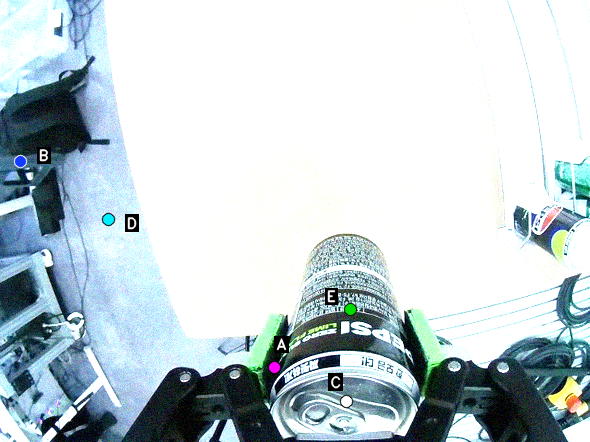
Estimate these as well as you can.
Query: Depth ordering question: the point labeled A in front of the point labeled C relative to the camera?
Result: Nope
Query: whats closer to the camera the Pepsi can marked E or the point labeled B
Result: Pepsi can marked E
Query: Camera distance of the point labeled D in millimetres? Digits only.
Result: 1509
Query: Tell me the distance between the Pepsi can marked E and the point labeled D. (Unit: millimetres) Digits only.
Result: 1688
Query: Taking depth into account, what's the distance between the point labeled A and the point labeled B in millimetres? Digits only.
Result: 1676
